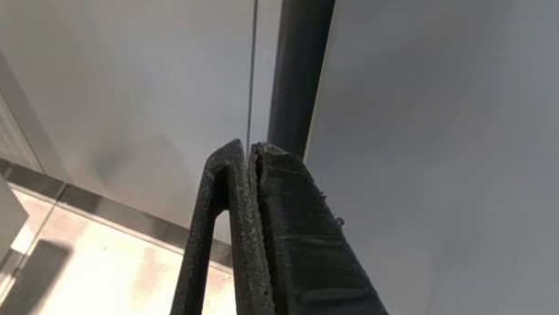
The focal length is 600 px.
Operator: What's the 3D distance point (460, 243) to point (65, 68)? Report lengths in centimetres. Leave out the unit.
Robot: 40.0
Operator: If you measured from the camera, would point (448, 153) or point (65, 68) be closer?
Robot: point (448, 153)
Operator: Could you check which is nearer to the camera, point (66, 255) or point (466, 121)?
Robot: point (466, 121)
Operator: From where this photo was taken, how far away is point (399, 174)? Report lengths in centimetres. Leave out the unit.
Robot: 38.6
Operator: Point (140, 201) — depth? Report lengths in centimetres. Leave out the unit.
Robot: 78.0
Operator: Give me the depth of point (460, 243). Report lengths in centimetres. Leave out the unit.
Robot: 42.4
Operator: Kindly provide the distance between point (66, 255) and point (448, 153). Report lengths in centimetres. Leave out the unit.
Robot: 68.8
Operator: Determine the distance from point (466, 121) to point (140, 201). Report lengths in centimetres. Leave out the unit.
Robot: 54.0
